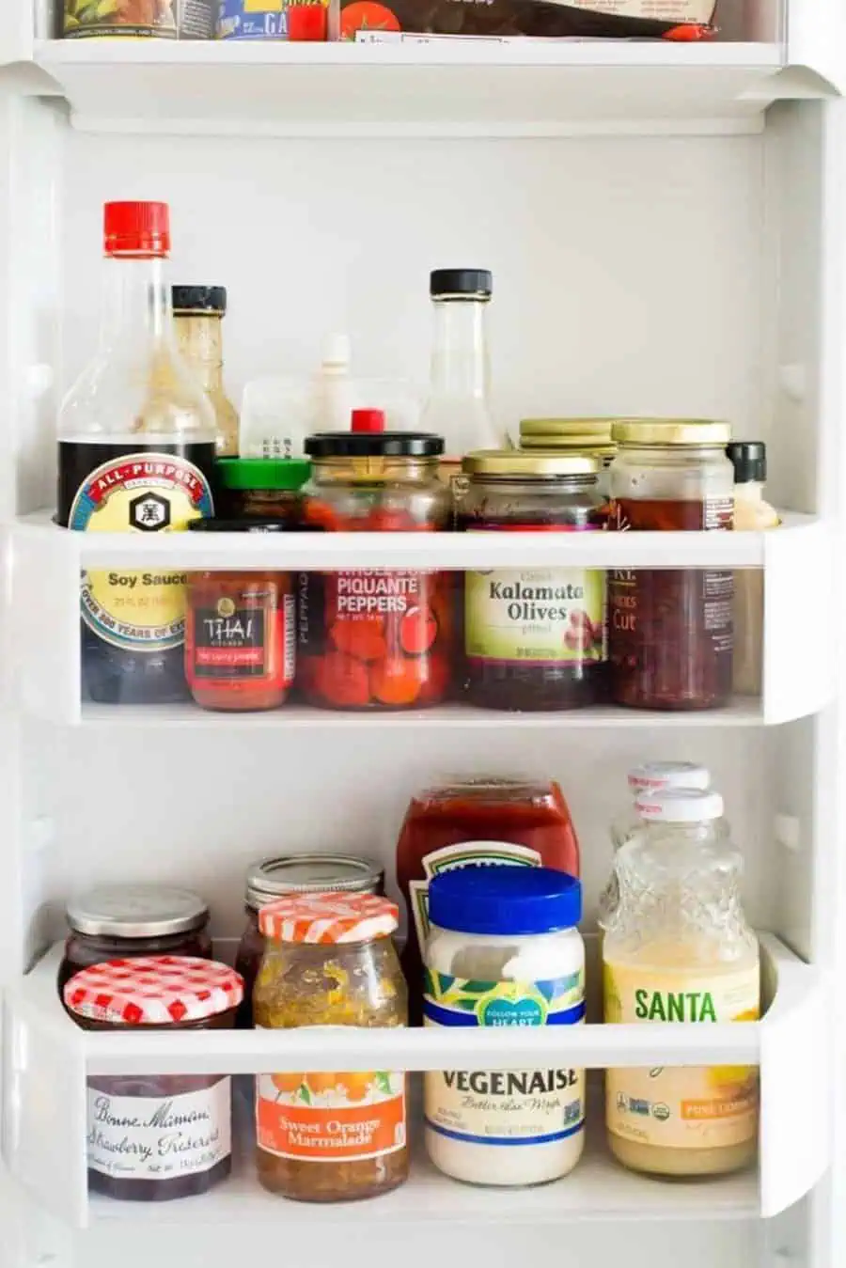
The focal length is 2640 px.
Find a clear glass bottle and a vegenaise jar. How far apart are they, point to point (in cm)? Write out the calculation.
Clear glass bottle: at (133, 465), depth: about 115.5 cm
Vegenaise jar: at (505, 985), depth: about 116.3 cm
Offset in the image plane: about 28.1 cm
Depth offset = 116.3 - 115.5 = 0.8 cm
Distance = sqrt(offset in the image plane^2 + depth offset^2) = sqrt(28.1^2 + 0.8^2) = 28.1 cm
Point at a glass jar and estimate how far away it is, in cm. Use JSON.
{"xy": [679, 983], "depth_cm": 117.2}
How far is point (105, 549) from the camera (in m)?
1.139
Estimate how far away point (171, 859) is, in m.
1.293
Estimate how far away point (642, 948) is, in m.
1.193
